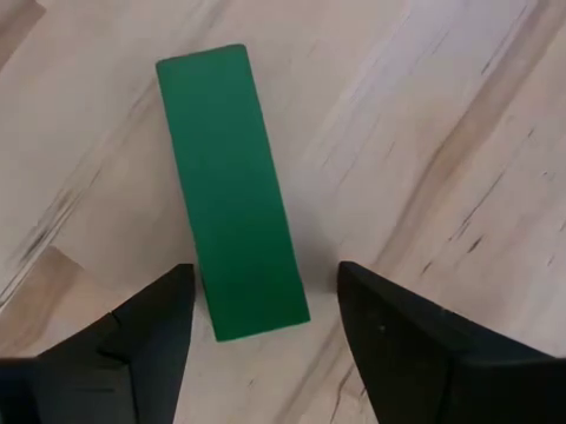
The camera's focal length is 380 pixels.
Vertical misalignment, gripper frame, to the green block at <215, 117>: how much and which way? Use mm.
up by 44 mm
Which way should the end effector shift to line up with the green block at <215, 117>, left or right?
left
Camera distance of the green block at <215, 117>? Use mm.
103 mm
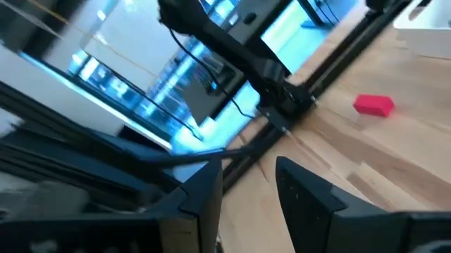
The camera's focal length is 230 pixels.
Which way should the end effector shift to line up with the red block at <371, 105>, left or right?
right
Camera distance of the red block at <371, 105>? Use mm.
435 mm
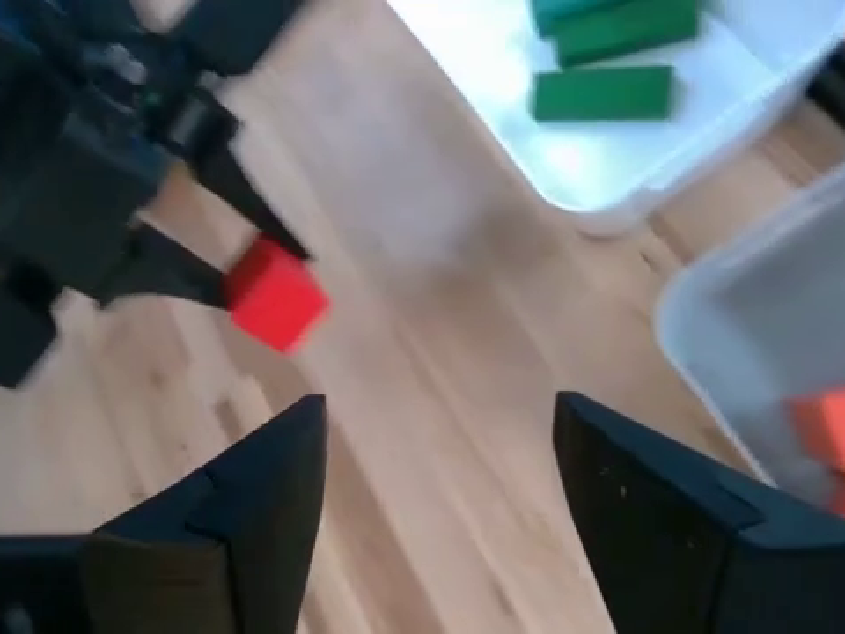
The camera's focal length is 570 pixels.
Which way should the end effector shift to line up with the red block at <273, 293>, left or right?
left
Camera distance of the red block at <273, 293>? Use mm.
230 mm
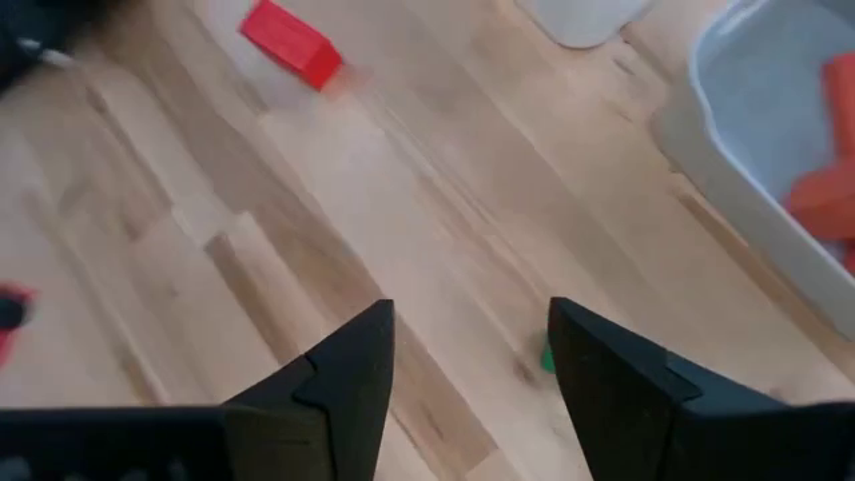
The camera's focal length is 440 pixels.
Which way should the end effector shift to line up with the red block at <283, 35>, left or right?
left
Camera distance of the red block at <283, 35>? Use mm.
286 mm
